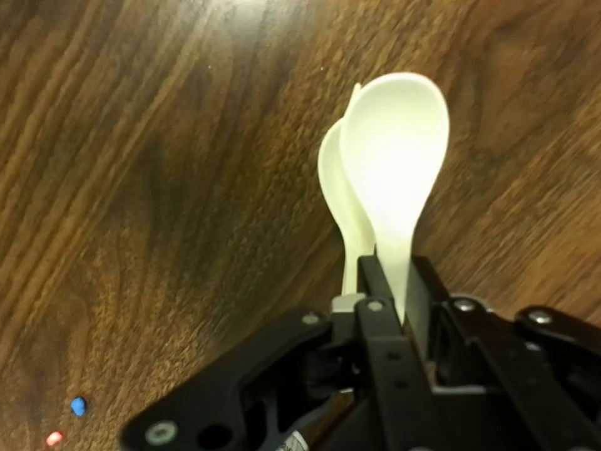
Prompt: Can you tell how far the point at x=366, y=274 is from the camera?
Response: 6.0 inches

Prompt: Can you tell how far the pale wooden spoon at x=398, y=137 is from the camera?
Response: 6.4 inches

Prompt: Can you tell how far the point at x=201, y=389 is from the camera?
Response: 3.7 inches

